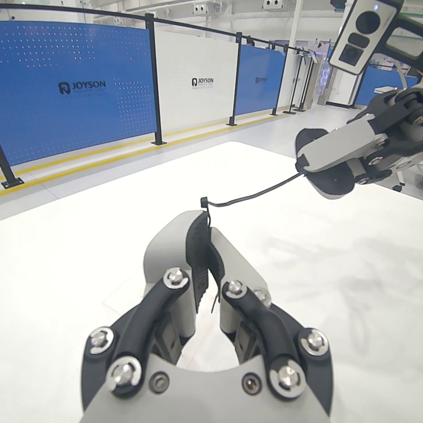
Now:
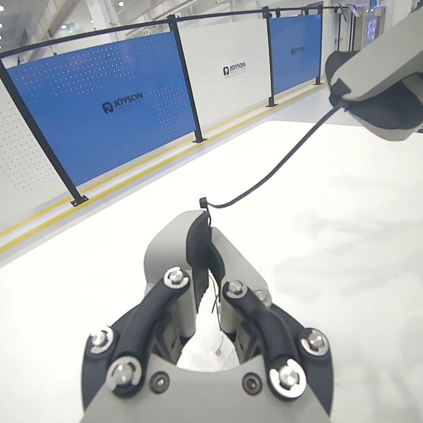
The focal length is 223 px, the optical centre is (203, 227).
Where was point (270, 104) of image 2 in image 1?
[230, 123]
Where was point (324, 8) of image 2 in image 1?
[289, 48]
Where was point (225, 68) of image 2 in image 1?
[194, 79]
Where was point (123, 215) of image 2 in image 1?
[81, 210]
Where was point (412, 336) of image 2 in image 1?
[336, 340]
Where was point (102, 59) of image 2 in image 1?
[67, 37]
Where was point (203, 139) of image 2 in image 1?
[162, 142]
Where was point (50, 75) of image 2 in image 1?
[4, 39]
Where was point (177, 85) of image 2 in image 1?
[143, 84]
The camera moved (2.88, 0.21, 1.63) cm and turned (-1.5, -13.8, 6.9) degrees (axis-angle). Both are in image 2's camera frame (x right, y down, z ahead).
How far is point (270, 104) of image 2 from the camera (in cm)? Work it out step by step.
Match in image 1: (230, 123)
Lens distortion: small
Corrected for the turn = (230, 123) rotated by (1.5, 13.8, -6.9) degrees = (274, 104)
Shift in x = 274 − 270 = 4 px, too small to triangulate
Depth by eye ≈ 305.1 cm
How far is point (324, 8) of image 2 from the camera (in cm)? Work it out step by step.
Match in image 1: (289, 48)
Lens distortion: too large to triangulate
Depth by eye ≈ 288.0 cm
